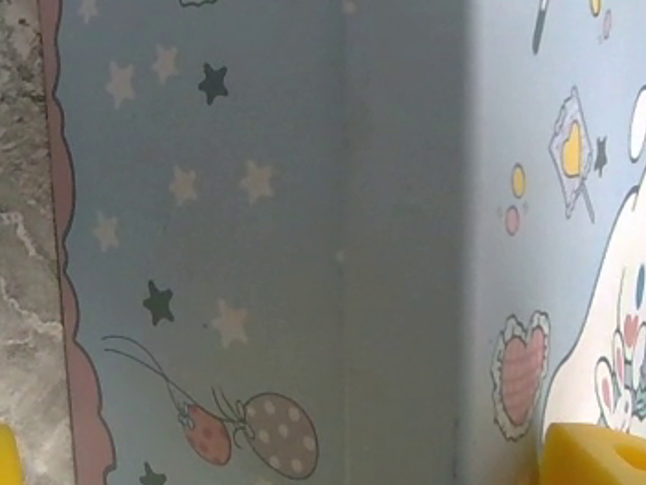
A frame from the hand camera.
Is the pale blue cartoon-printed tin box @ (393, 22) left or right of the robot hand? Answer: Right
